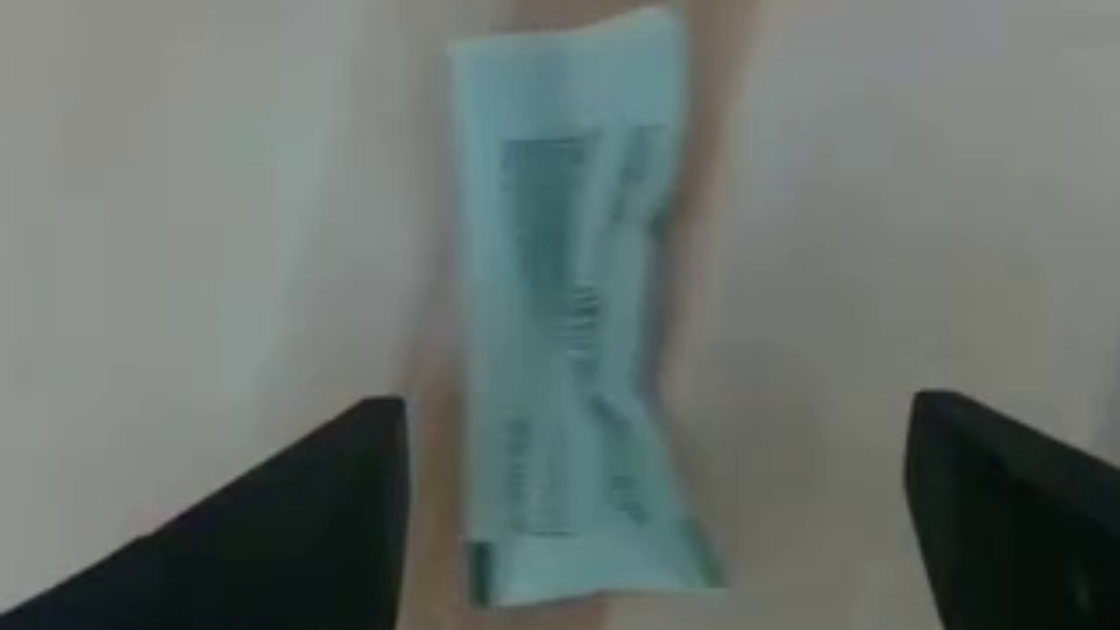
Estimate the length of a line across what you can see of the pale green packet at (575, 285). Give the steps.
Real size ≈ 5.9 cm
Opposite edges: (557, 33), (597, 588)
Apparent size = √((597 - 557)² + (588 - 33)²) = 556 px
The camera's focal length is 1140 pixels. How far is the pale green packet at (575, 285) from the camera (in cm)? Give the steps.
Distance from the camera = focal length · real size / apparent size = 1140 · 5.9 / 556 = 12.1 cm
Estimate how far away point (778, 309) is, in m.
0.119
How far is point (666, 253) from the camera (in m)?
0.122
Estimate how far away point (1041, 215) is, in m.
0.116
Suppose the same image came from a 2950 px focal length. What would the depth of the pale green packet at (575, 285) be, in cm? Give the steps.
Distance from the camera = focal length · real size / apparent size = 2950 · 5.9 / 556 = 31.3 cm
